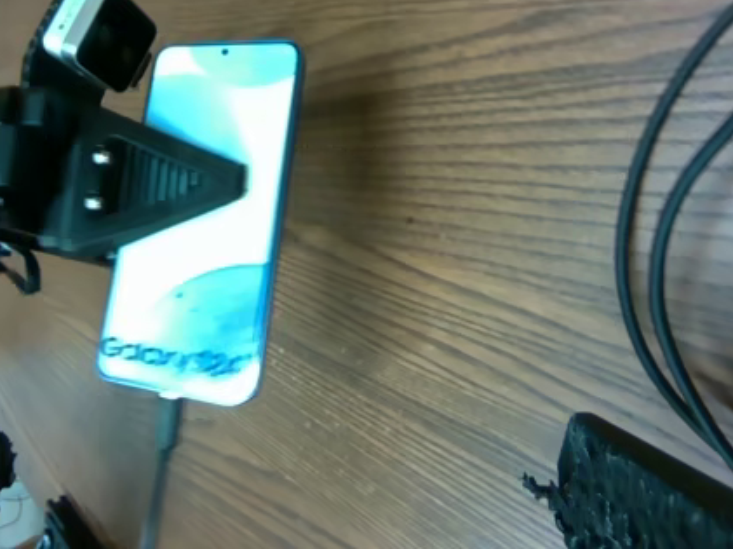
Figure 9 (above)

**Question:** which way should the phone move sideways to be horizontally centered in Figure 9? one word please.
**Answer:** Right

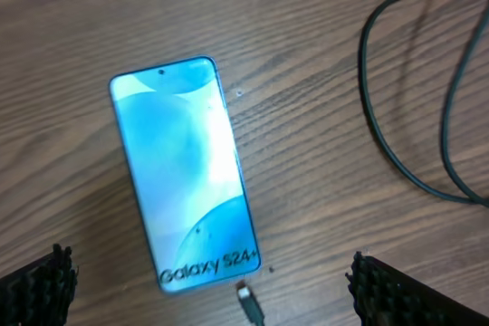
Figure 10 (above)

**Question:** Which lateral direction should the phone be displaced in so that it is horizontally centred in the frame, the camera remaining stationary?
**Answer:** Right

